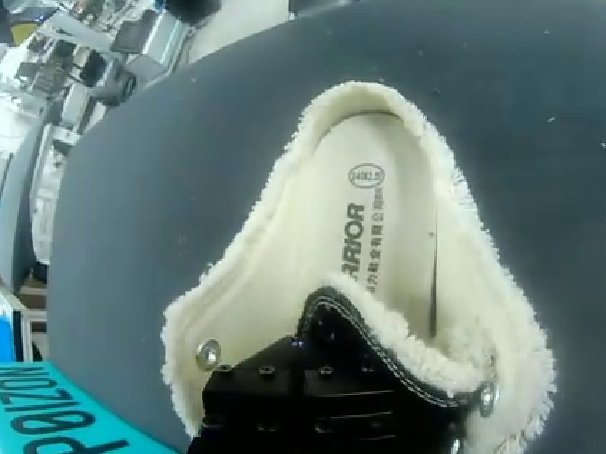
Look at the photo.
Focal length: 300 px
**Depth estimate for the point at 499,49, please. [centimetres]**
Around 14.0 cm.

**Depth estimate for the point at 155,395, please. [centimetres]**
Around 21.3 cm.

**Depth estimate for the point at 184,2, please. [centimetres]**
Around 149.5 cm.

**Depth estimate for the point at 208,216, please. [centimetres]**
Around 21.5 cm.

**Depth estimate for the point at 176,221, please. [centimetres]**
Around 23.1 cm.

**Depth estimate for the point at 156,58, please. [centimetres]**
Around 143.5 cm.

